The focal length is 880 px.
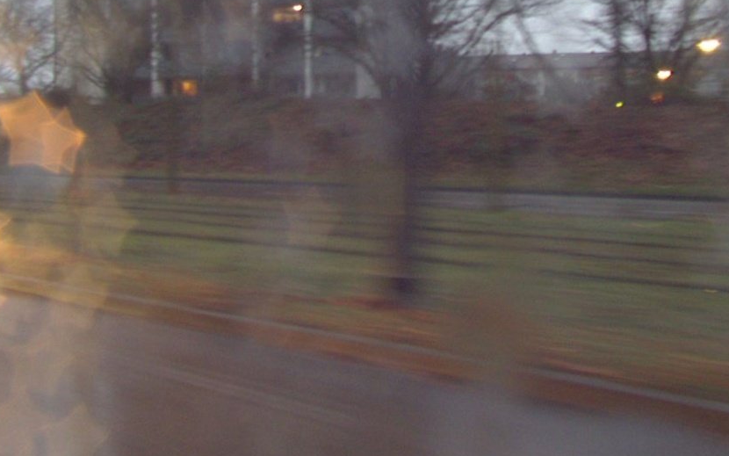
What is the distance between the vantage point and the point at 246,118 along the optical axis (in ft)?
133

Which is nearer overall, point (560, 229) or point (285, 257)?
point (285, 257)

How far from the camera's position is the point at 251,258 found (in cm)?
989

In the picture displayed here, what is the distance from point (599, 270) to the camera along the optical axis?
29.3ft

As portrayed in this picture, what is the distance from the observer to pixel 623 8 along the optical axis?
29861 millimetres

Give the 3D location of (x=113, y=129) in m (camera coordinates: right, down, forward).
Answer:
(-13.12, -4.98, 45.20)

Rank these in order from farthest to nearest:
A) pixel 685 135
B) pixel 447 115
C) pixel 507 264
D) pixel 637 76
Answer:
pixel 447 115 → pixel 637 76 → pixel 685 135 → pixel 507 264

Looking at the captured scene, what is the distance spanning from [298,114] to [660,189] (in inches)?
751

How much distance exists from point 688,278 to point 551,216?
7.91 m

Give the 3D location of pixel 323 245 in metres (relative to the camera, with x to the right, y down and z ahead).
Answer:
(-0.51, 0.21, 11.01)

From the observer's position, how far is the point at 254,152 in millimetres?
35858

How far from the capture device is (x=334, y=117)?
122 ft

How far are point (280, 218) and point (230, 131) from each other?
987 inches

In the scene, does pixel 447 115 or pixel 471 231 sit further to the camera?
pixel 447 115

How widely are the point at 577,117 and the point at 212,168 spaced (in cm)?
1536

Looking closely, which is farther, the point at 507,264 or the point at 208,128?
the point at 208,128

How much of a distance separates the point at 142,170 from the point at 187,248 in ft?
94.6

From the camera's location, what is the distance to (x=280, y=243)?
11270 mm

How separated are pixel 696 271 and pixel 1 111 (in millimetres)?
54556

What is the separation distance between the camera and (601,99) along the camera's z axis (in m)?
30.8

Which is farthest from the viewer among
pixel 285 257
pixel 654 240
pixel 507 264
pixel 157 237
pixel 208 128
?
pixel 208 128

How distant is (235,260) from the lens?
9.78 metres

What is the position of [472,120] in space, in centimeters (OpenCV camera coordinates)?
(397, -386, 3213)
